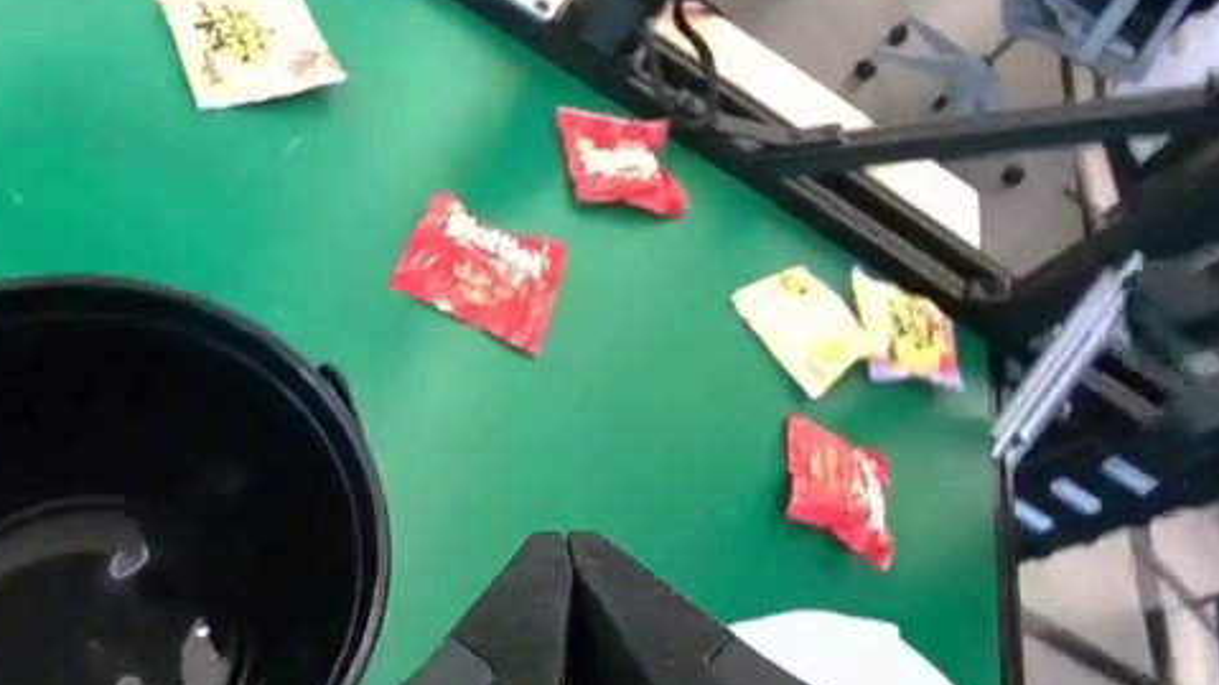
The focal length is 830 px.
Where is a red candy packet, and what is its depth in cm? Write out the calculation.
Position in the image: (482, 271)
Edge pixels: (409, 237), (553, 302)
Size in pixels = √((553 - 409)² + (302 - 237)²) = 158 px
Actual size ≈ 8.2 cm
Distance from the camera = focal length · actual size / size in pixels = 830 · 8.2 / 158 = 43.1 cm
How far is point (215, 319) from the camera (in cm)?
23.0
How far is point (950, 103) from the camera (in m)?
2.592
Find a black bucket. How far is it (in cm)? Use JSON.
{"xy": [41, 536], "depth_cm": 28.8}
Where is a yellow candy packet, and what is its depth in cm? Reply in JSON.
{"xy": [907, 322], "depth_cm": 53.8}
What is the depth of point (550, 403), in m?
0.413
